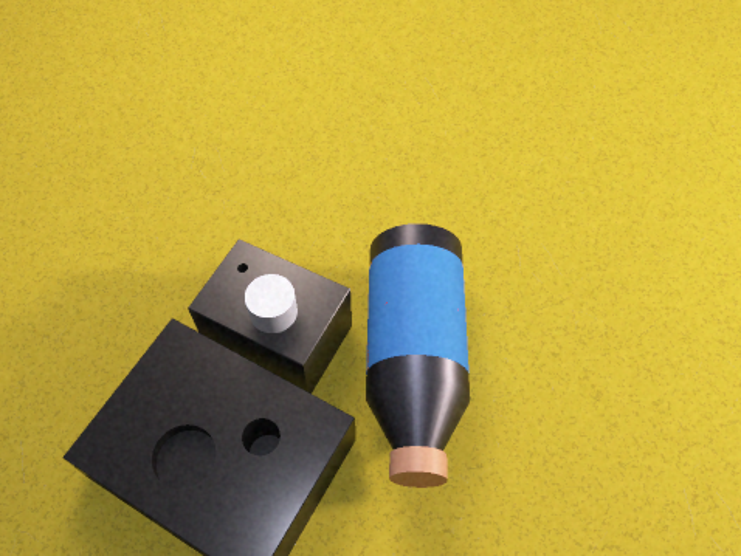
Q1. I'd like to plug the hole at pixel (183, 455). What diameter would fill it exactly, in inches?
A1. 1.4 inches.

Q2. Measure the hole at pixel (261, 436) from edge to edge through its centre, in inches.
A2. 0.8 inches.

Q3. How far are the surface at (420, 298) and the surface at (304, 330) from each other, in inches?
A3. 2.7 inches.

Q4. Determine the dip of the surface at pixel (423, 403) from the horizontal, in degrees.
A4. 29 degrees.

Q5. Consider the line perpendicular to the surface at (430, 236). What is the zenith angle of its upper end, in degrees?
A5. 14 degrees.

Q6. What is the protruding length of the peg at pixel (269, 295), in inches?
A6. 0.7 inches.

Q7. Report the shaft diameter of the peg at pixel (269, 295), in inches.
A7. 1.1 inches.

